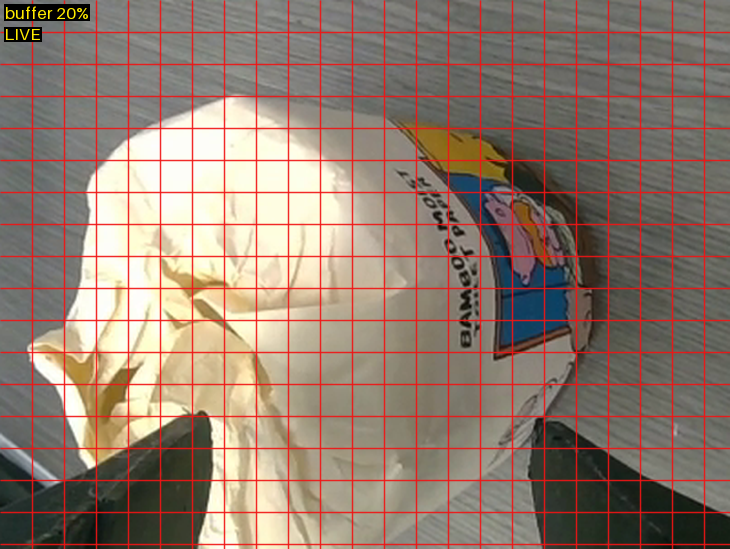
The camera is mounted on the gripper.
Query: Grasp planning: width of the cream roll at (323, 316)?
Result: 0.104 m
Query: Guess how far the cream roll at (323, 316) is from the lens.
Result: 0.134 m
